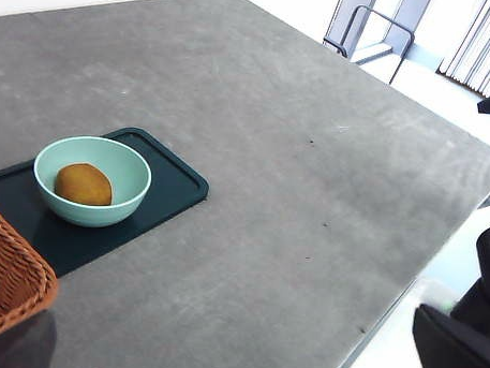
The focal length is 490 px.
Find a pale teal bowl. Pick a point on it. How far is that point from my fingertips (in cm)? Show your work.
Where the fingertips would meet: at (240, 320), depth ≈ 12.3 cm
Pale teal bowl: at (127, 170), depth ≈ 57.3 cm
Forward = object depth - fingertip depth = 57.3 - 12.3 = 45.0 cm
Right of the fingertips ≈ -13.0 cm
Down from the fingertips ≈ -6.9 cm
Total distance = √(forward² + right² + down²) = √(45.0² + (-13.0)² + (-6.9)²) = 47.3 cm
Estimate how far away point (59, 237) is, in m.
0.520
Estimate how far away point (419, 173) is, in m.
0.823
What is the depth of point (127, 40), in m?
0.895
